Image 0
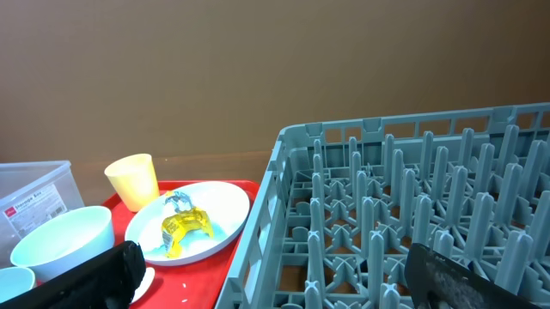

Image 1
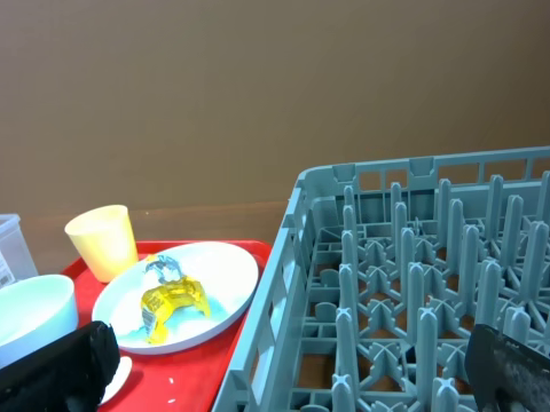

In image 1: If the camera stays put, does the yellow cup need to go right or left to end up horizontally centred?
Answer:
right
